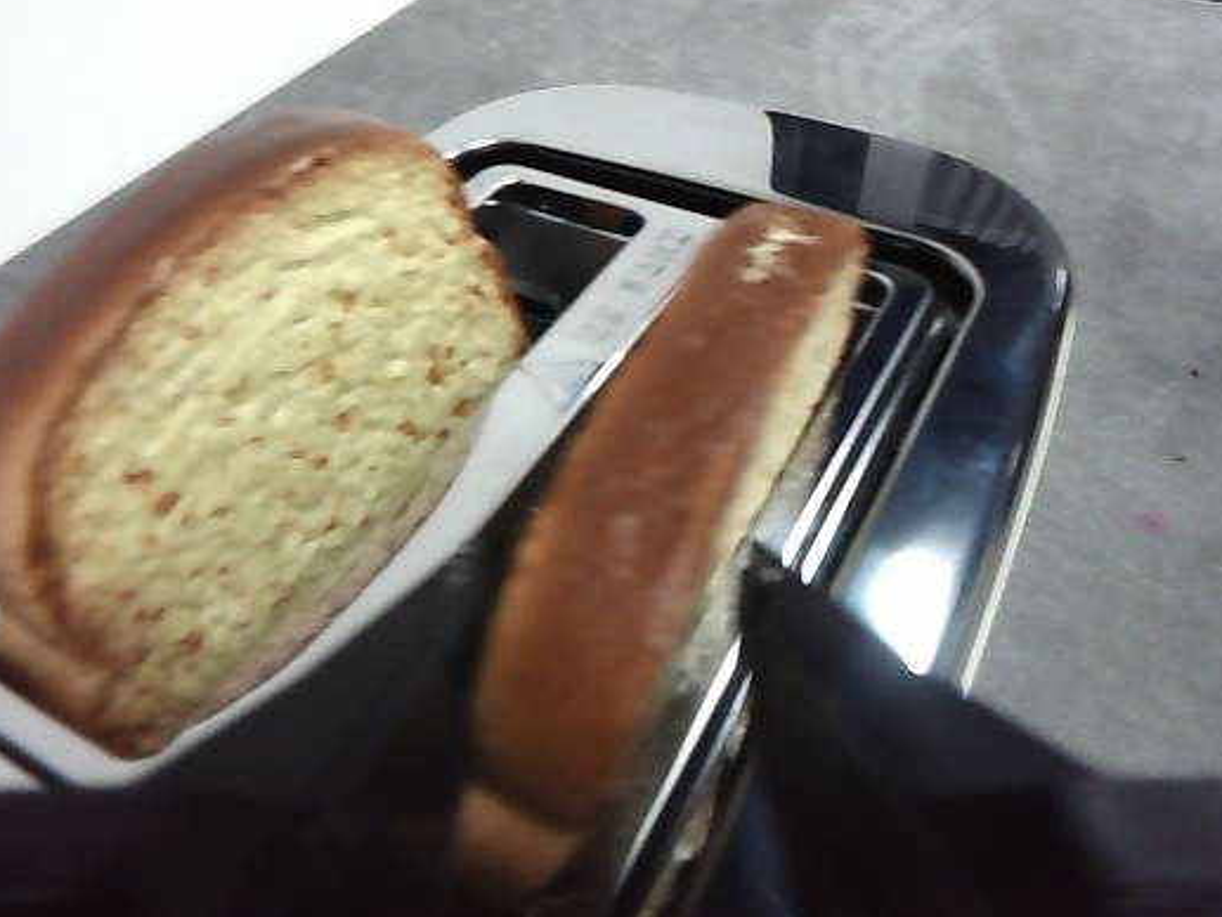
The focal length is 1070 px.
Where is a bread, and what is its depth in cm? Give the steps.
Location: (221, 417)
Opposite edges: (65, 260), (376, 571)
Apparent span = √((376 − 65)² + (571 − 260)²) = 440 px
Physical span ≈ 6.6 cm
Distance = focal length × physical span ÷ apparent span = 1070 × 6.6 ÷ 440 = 16.1 cm
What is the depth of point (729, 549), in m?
0.12
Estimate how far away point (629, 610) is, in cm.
11.0
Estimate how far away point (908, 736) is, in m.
0.09
